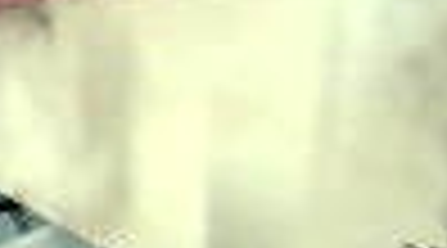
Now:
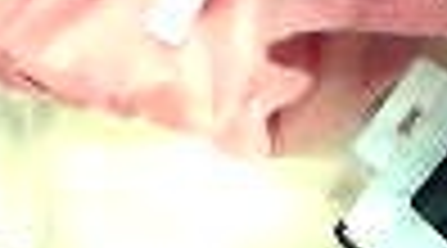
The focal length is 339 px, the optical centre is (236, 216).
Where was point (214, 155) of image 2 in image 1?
[292, 1]
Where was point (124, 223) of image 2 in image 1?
[172, 136]
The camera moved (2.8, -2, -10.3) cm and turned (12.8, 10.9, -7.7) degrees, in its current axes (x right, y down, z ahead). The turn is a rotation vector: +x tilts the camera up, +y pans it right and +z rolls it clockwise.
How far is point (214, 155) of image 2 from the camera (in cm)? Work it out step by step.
Match in image 1: (292, 1)
Lens distortion: too large to triangulate
Estimated depth ≈ 28.8 cm
